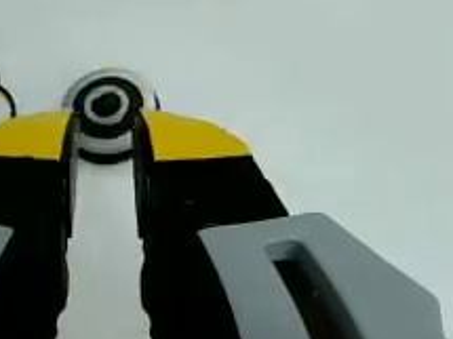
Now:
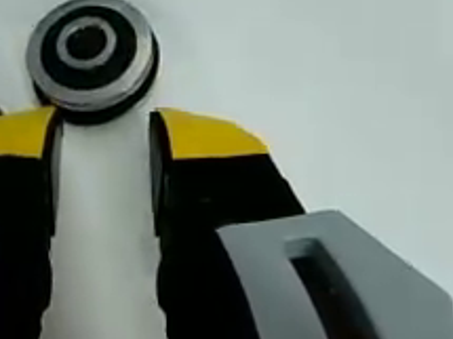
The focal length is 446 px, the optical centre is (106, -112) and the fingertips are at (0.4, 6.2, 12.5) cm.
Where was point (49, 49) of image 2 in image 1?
[78, 110]
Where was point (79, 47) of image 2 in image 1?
[101, 108]
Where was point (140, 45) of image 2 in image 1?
[145, 103]
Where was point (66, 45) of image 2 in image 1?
[91, 106]
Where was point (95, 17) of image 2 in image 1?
[113, 85]
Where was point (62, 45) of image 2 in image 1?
[88, 107]
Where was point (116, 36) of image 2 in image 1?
[129, 100]
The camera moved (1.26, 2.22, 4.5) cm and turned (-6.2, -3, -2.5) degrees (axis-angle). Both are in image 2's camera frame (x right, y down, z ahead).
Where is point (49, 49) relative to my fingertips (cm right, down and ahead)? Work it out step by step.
Match in image 1: (78, 110)
Lens distortion: noticeable, but triangulation still works here
Corrected for the turn = (78, 110) rotated by (6.2, 3, 2.5) degrees = (94, 51)
Shift in x = 94 - 49 = 45 px
Pixels from centre = 94 - 106 = -12 px
Depth = (focal length * move right - pixels from centre * move ahead) / shift = (446 * 1.26 - (-12) * 4.5) / 45 = (561.96 - (-54)) / 45 = 615.96 / 45 = 13.7 cm
Right of the camera ~ -1.8 cm
Down from the camera ~ 5.2 cm
From the fingertips = (right, down, depth) - fingertips = (-1.8, 5.2, 13.7) - (0.4, 6.2, 12.5) = (-2.2, -1.0, 1.2) cm
Would closing now pinch that exact spot? maybe
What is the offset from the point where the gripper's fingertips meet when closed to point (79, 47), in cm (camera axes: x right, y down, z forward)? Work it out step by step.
Match in image 1: (101, 108)
Lens distortion: noticeable, but triangulation still works here
Corrected for the turn = (101, 108) rotated by (6.2, 3, 2.5) degrees = (116, 51)
Shift in x = 116 - 79 = 37 px
Pixels from centre = 116 - 106 = 10 px
Depth = (focal length * move right - pixels from centre * move ahead) / shift = (446 * 1.26 - 10 * 4.5) / 37 = (561.96 - 45) / 37 = 516.96 / 37 = 14.0 cm
Right of the camera ~ -0.9 cm
Down from the camera ~ 5.2 cm
From the fingertips = (right, down, depth) - fingertips = (-0.9, 5.2, 14.0) - (0.4, 6.2, 12.5) = (-1.3, -1.0, 1.5) cm
Would closing now pinch that exact spot? maybe
